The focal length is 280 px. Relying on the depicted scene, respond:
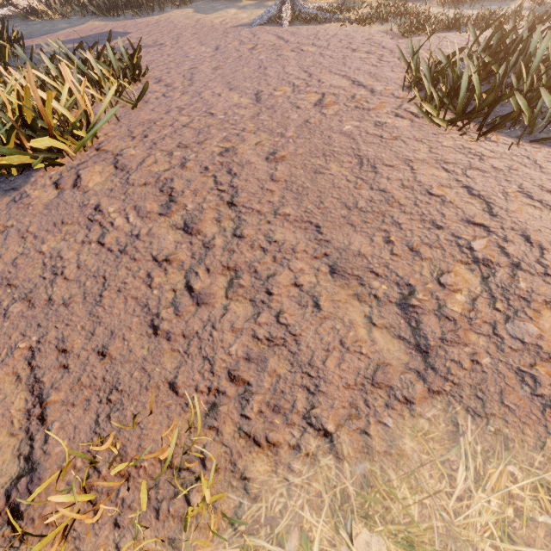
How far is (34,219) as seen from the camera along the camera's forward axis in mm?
3219

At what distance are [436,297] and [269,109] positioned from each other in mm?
4187

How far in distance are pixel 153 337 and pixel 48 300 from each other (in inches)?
47.1

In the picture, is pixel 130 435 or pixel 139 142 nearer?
pixel 130 435

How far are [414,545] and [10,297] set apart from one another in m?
3.77

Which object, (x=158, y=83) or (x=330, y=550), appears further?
(x=158, y=83)

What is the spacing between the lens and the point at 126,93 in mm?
5391

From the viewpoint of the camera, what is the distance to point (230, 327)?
94.3 inches

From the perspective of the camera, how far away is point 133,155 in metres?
3.90

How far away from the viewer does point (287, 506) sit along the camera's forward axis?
1678 millimetres

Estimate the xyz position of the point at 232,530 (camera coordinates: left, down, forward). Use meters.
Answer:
(0.26, 1.51, 1.63)

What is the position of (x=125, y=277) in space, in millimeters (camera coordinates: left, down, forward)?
(1503, 22, 2756)

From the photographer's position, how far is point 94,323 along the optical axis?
2502 millimetres

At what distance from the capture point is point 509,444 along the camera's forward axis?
5.75 ft

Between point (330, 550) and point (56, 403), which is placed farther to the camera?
point (56, 403)

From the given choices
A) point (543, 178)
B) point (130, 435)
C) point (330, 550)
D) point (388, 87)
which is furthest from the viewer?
point (388, 87)

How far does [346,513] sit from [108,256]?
2.99 m

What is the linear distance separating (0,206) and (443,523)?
5.18m

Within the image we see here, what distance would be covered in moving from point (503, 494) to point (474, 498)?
166 mm

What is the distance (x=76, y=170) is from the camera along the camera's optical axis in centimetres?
372

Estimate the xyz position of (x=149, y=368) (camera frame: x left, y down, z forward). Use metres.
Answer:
(1.03, 0.76, 2.25)

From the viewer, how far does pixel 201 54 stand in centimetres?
807

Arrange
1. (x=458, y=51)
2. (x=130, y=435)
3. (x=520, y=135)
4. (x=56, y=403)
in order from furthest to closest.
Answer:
(x=458, y=51), (x=520, y=135), (x=56, y=403), (x=130, y=435)
